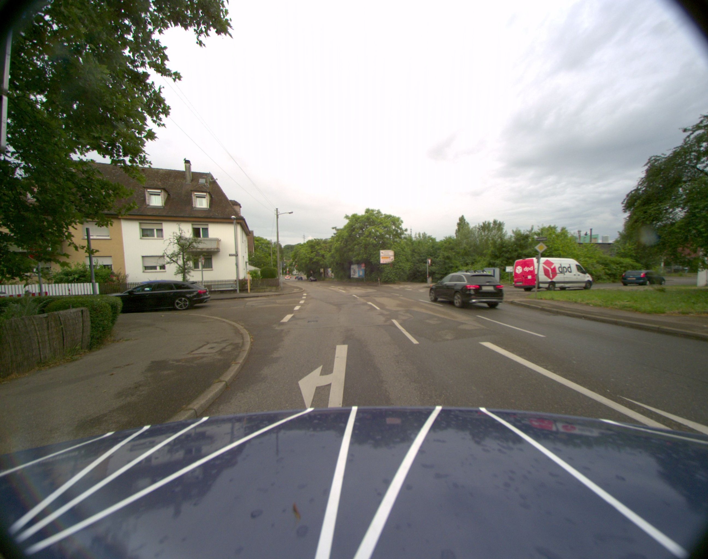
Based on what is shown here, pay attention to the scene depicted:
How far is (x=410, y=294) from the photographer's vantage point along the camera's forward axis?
20.3 meters

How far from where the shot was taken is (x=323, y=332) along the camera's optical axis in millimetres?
7594

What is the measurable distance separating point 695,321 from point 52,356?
50.3 ft

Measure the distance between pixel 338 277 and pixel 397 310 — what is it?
156ft

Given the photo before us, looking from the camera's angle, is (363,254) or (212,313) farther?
(363,254)

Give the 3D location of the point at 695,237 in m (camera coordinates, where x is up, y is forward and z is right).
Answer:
(1.68, 9.39, 12.86)

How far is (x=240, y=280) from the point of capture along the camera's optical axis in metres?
20.5

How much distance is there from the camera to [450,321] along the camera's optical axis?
8939 mm

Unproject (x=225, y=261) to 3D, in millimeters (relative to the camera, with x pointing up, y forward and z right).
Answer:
(2004, 23480, -12237)

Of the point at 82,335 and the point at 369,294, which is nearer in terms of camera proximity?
the point at 82,335

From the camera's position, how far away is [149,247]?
2142cm

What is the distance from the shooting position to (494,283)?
9819mm

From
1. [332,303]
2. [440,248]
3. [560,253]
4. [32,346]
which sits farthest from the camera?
[440,248]

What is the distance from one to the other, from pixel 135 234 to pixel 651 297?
33025 millimetres

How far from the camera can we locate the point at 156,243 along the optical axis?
2157 cm

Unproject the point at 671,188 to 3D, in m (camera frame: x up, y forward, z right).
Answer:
(4.10, 10.84, 13.78)

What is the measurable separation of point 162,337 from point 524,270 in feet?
72.2

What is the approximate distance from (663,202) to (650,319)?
704 centimetres

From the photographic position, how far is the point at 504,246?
33.5 m

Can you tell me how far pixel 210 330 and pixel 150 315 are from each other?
6.72 metres

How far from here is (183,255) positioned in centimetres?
1961

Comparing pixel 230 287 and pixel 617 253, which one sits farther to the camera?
pixel 617 253

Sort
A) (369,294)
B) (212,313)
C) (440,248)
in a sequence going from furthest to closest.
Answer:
(440,248), (369,294), (212,313)
